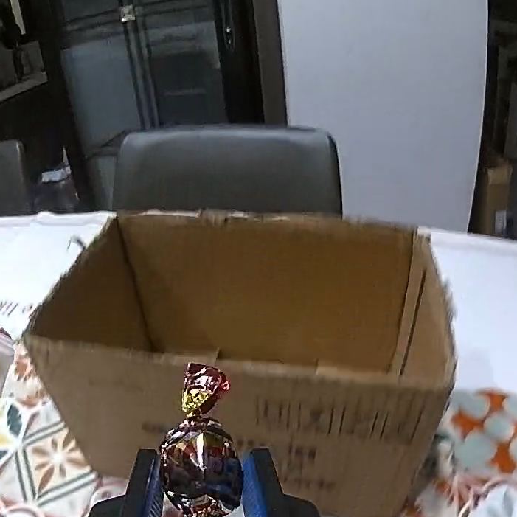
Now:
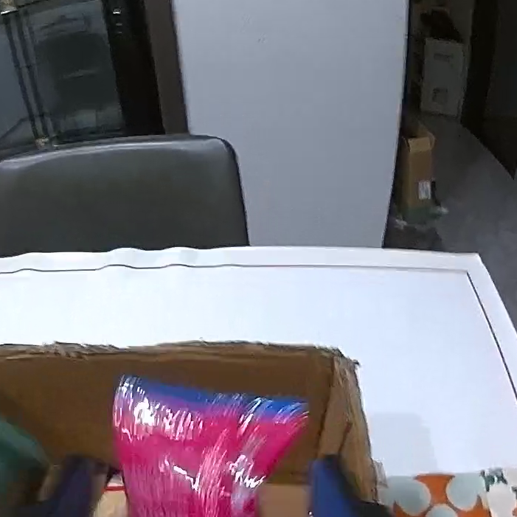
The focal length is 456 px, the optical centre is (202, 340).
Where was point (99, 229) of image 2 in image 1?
[214, 199]
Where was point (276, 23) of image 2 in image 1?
[371, 51]
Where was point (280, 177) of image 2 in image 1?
[369, 196]
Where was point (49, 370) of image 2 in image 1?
[197, 240]
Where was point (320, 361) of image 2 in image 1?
[402, 235]
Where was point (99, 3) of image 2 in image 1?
[212, 22]
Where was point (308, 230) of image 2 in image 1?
hidden
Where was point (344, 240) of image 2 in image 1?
hidden
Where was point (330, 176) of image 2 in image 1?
[414, 199]
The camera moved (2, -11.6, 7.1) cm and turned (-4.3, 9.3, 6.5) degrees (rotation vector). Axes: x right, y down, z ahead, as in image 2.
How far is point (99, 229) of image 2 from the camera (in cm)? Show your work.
In image 1: (214, 199)
Lens distortion: small
With the camera's turn undone = (214, 199) rotated by (4.3, -9.3, -6.5) degrees = (120, 162)
Disparity in y = 162 - 229 = -67 px
Pixels from centre = 162 - 340 = -178 px
Depth = (focal length * move down - pixels from centre * move ahead) / disparity = (456 * (-11.6) - (-178) * 7.1) / (-67) = (-5289.6 - (-1263.8)) / (-67) = -4025.8 / (-67) = 60.1 cm
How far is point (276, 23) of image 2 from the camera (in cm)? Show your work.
In image 1: (371, 51)
Lens distortion: too large to triangulate
Estimated depth ≈ 92.8 cm
